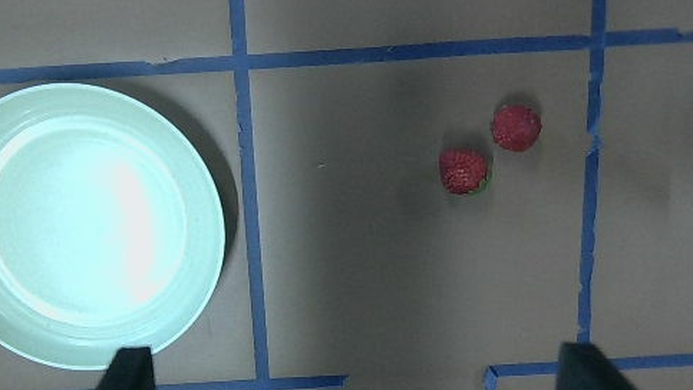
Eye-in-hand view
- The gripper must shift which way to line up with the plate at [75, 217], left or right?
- left
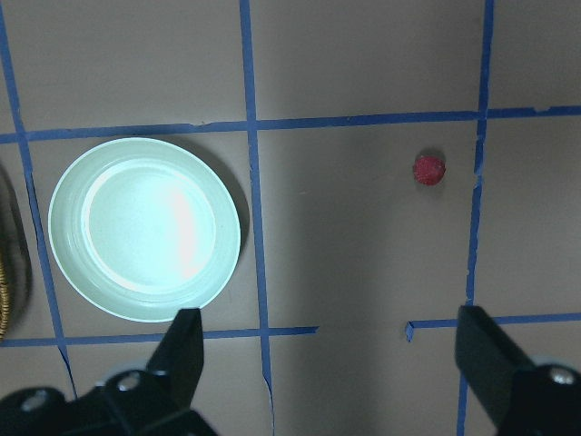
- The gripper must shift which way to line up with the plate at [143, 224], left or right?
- left
